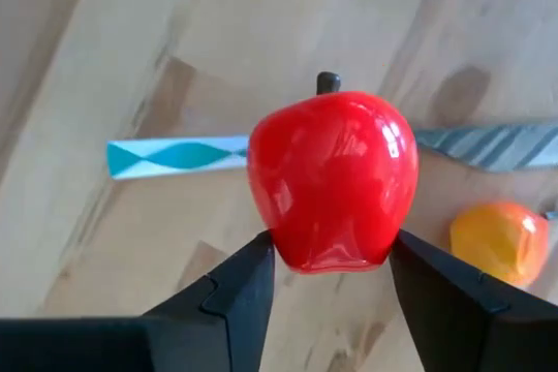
**Question:** If you nudge a selection box from the knife at 527,146 to the red apple at 333,180 on this image using arrow keys, do you press right or left?
(a) left
(b) right
**Answer:** a

**Question:** To guide a person at the camera from the red apple at 333,180 to the knife at 527,146, do I say go right or left?
(a) left
(b) right
**Answer:** b

